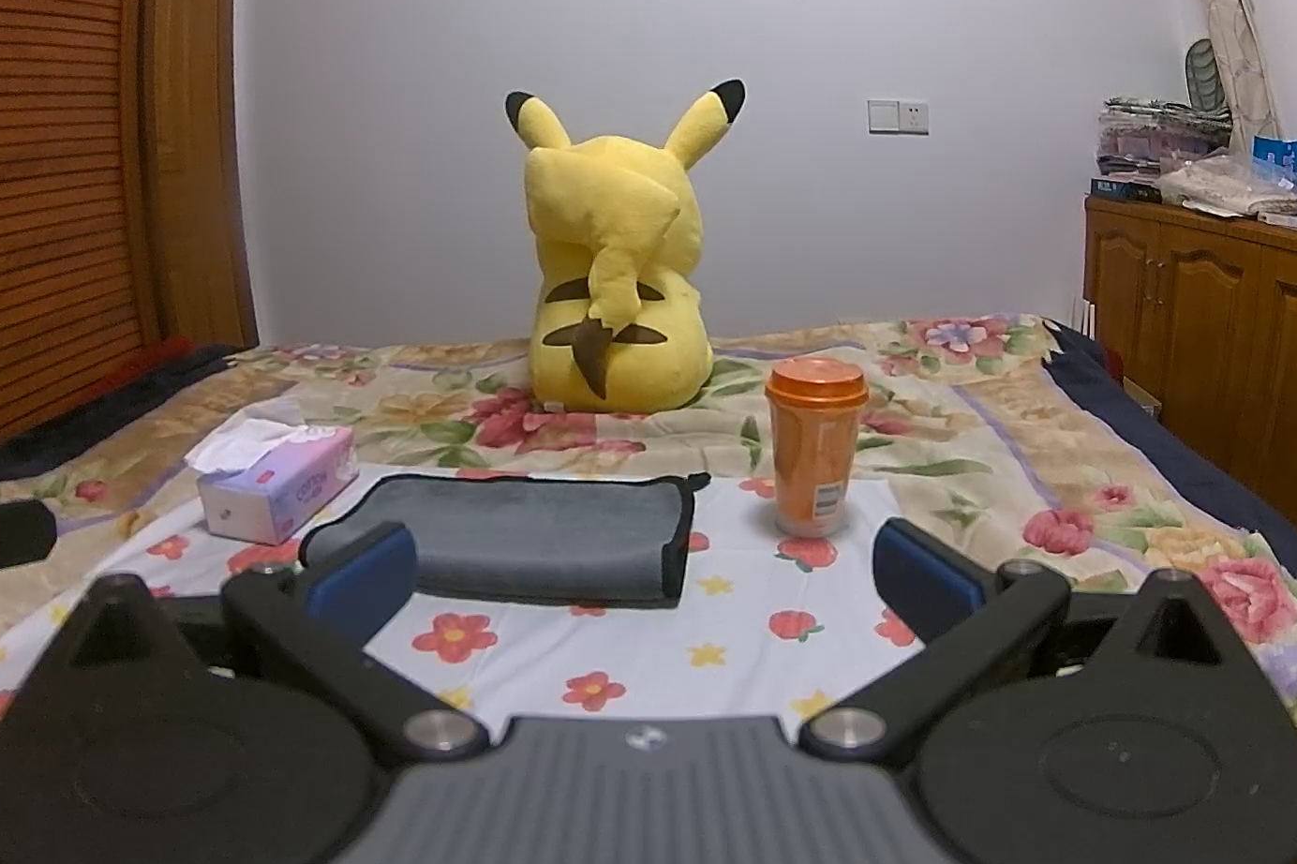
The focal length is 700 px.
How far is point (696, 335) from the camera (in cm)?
93.0
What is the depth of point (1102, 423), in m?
0.748
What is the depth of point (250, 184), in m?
1.908
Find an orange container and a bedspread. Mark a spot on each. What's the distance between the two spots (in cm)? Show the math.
Orange container: pixel (819, 397), depth ≈ 50.7 cm
Bedspread: pixel (985, 453), depth ≈ 70.3 cm
Gap across the image ≈ 25.5 cm
Depth gap = 70.3 − 50.7 = 19.6 cm
Total distance = √(gap across the image² + depth gap²) = √(25.5² + 19.6²) = 32.2 cm
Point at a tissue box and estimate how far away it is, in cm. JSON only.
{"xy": [261, 503], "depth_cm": 51.8}
